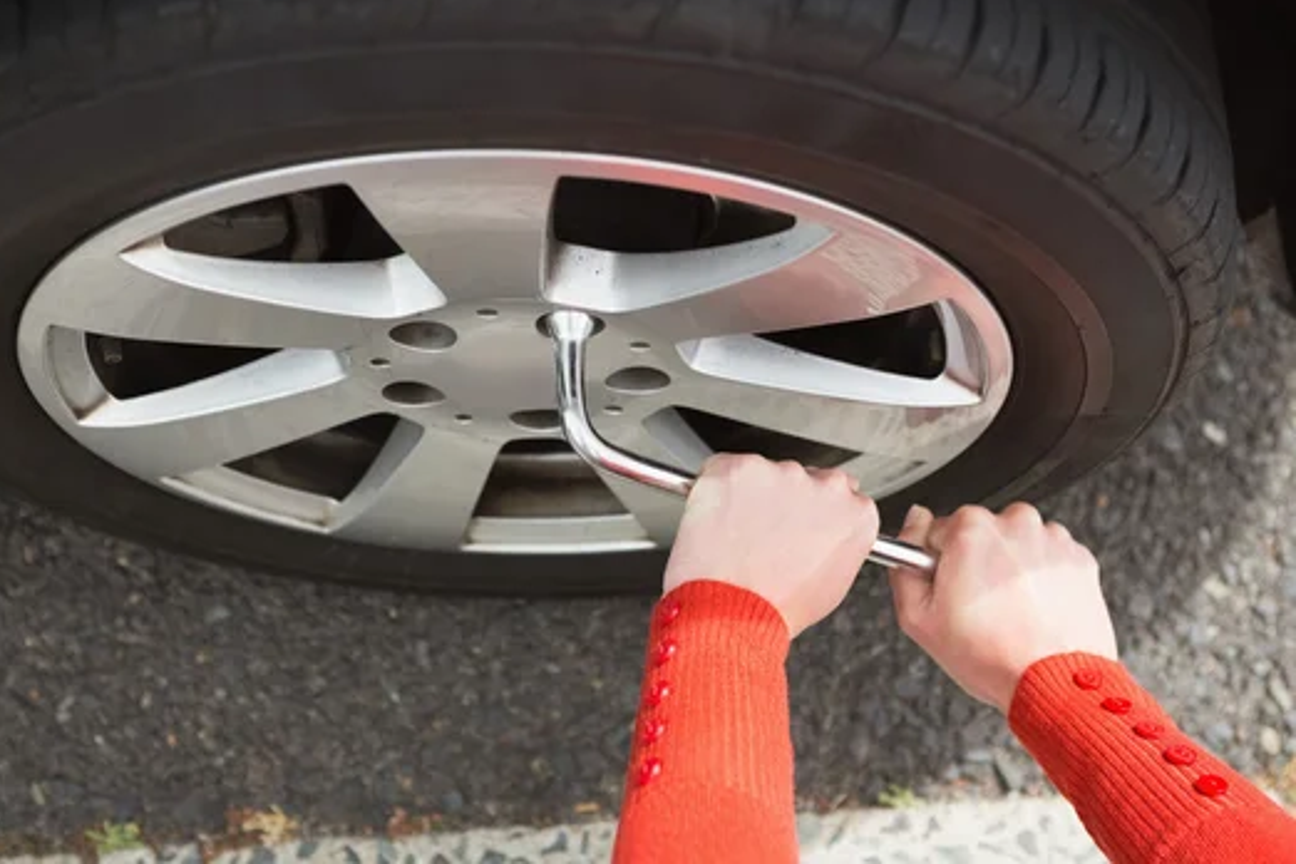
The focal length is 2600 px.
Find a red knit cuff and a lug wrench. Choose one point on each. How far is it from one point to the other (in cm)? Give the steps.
Red knit cuff: pixel (1066, 681), depth ≈ 111.5 cm
Lug wrench: pixel (646, 470), depth ≈ 117.1 cm
Difference in the image plane ≈ 19.9 cm
Depth difference = 117.1 - 111.5 = 5.6 cm
Distance = sqrt(difference in the image plane^2 + depth difference^2) = sqrt(19.9^2 + 5.6^2) = 20.7 cm
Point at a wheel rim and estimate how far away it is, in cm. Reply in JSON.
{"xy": [480, 353], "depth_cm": 120.2}
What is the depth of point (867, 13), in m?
1.016
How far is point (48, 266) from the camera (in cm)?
113.5
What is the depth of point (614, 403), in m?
1.255
